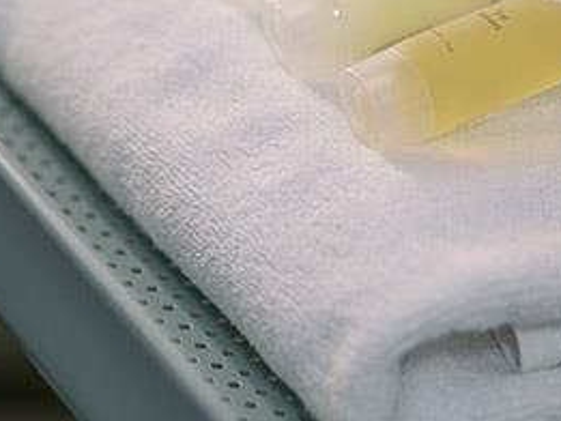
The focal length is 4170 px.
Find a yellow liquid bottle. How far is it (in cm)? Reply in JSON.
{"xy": [516, 50], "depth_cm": 112.7}
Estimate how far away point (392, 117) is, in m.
1.116
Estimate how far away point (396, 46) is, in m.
1.131
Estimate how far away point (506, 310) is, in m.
1.043
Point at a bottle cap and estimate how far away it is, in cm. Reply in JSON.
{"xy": [387, 102], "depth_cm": 111.6}
